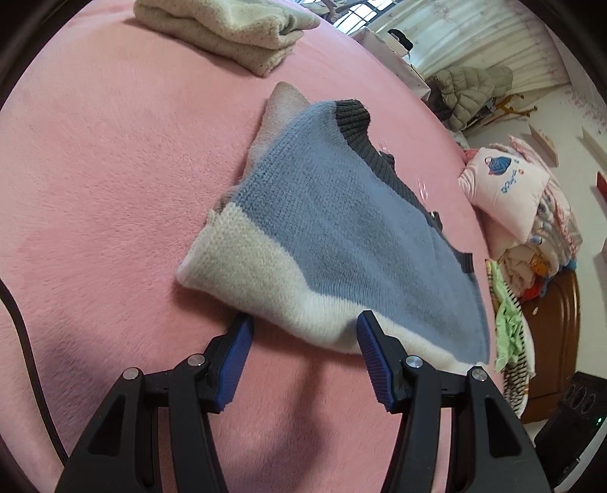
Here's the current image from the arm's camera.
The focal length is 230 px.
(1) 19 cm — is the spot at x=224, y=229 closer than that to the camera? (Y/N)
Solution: Y
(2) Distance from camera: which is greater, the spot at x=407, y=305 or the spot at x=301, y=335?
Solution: the spot at x=407, y=305
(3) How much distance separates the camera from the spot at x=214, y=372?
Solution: about 6.8 cm
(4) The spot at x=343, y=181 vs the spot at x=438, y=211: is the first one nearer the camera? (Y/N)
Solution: Y
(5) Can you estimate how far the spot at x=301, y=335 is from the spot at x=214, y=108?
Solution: about 17.2 cm
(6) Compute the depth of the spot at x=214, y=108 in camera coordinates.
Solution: about 14.4 cm
